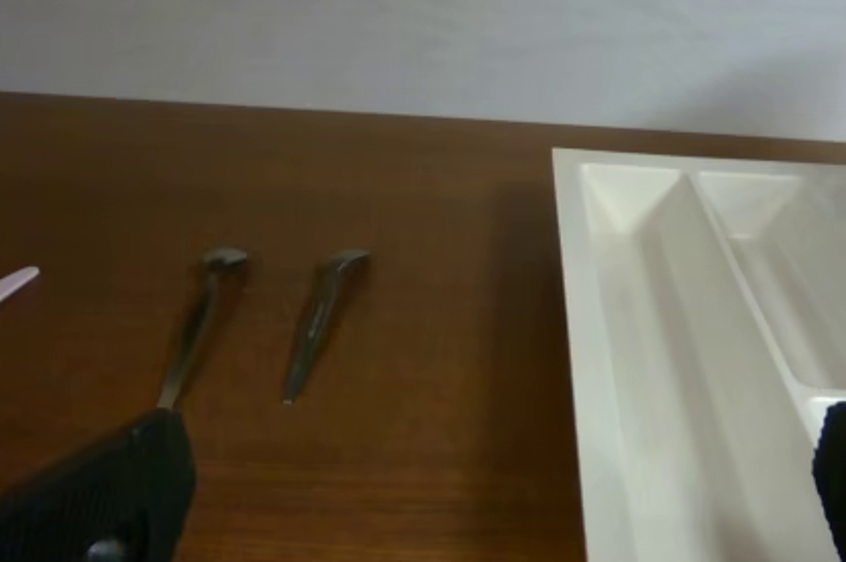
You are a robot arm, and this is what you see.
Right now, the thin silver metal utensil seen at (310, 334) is 0.287 m from the gripper tips.
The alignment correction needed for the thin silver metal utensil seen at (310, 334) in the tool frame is 0.108 m left and 0.148 m down.
